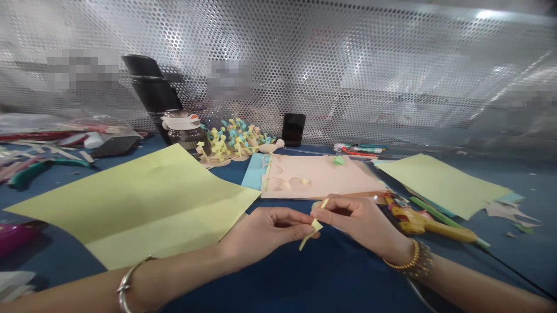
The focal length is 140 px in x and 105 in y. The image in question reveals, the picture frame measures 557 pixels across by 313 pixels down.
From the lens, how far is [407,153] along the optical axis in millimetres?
555

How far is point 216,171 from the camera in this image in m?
0.364

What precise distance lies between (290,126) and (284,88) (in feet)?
2.404

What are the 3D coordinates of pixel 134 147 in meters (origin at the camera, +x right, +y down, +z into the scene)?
(-0.481, -0.038, 0.450)

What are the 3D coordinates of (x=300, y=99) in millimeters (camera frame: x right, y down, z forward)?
(64, -251, 452)

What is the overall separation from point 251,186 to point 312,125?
36.4cm

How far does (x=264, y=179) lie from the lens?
13.48 inches

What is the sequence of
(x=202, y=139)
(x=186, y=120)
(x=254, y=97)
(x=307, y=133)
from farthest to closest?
(x=307, y=133) → (x=254, y=97) → (x=202, y=139) → (x=186, y=120)

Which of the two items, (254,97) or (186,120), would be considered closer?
(186,120)

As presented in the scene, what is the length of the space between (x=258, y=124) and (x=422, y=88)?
55.8 cm

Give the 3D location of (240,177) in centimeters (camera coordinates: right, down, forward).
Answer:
(-10.2, 7.2, 34.6)

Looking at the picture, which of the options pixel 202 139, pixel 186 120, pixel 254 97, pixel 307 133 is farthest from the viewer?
pixel 307 133

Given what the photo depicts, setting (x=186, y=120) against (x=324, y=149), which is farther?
(x=324, y=149)

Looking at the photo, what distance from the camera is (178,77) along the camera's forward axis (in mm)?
405

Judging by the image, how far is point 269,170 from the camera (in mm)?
380

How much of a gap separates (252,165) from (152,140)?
424 mm

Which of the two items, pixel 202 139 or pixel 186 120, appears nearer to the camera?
pixel 186 120

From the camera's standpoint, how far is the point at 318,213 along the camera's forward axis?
18.2cm

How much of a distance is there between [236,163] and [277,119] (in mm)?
253

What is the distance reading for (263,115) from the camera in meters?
0.488

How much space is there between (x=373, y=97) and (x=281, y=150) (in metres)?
0.385

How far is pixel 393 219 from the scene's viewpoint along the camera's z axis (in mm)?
272

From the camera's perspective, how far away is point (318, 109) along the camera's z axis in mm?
477
